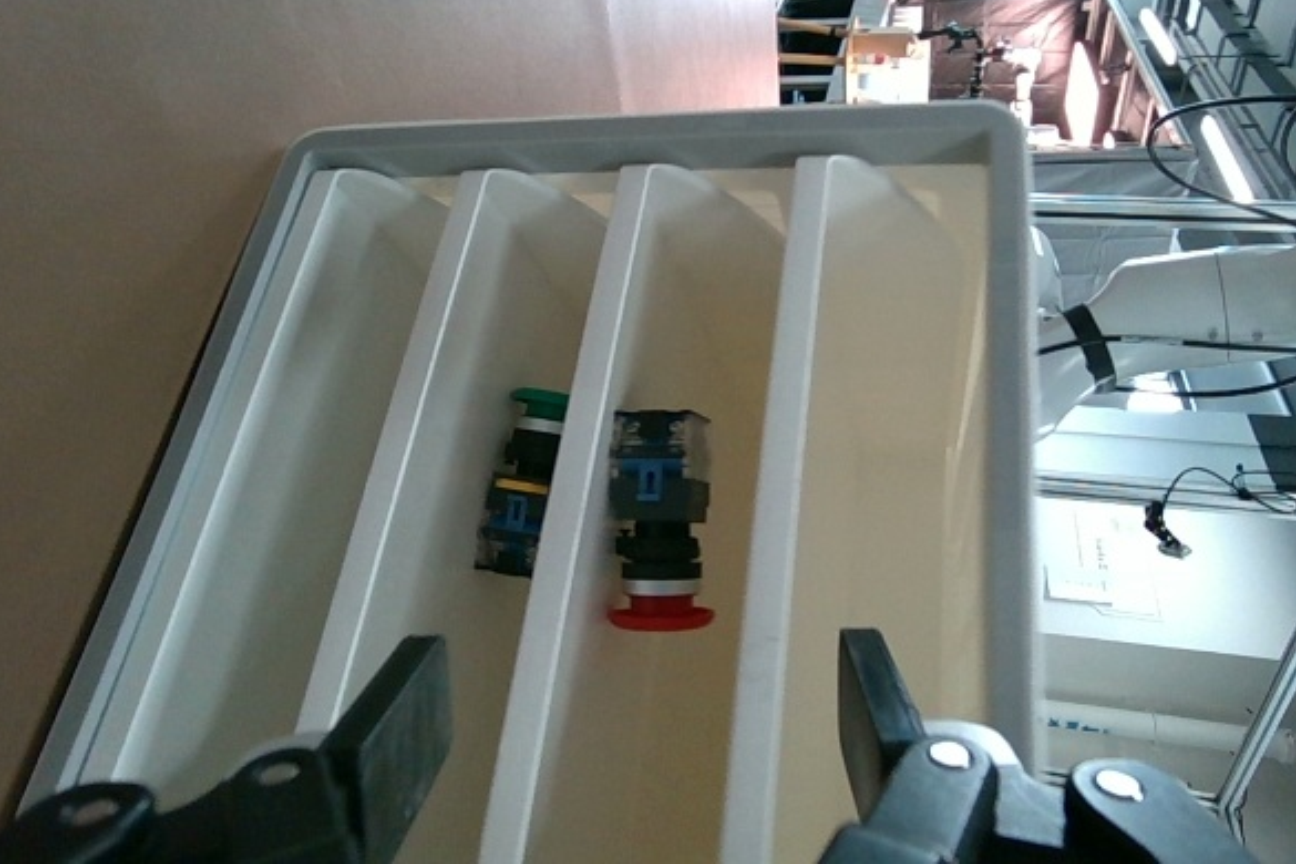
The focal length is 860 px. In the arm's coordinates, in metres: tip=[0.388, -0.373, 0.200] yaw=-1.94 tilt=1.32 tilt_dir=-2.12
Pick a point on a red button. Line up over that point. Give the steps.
Red button: at (656, 521)
Where the gripper would land: left of the picture
Error right in the picture ≈ 0.125 m
Error up in the picture ≈ -0.035 m
Picture right, in the arm's axes = (cos(yaw), sin(yaw)) = (cos(-1.94), sin(-1.94)) = (-0.361, -0.933)
Picture up, in the arm's axes = (-sin(yaw), cos(yaw)) = (0.933, -0.361)
Move = error right × picture right + error up × picture up = 0.125 × (-0.361, -0.933) + (-0.035) × (0.933, -0.361) = (-0.078, -0.104) m
New position = tip + move = (0.388, -0.373) + (-0.078, -0.104) = (0.310, -0.477) m
Distance to move = √((-0.078)² + (-0.104)²) = 0.130 m
Already lined up (within 0.02 m)? 0.130 ≥ 0.02, so no
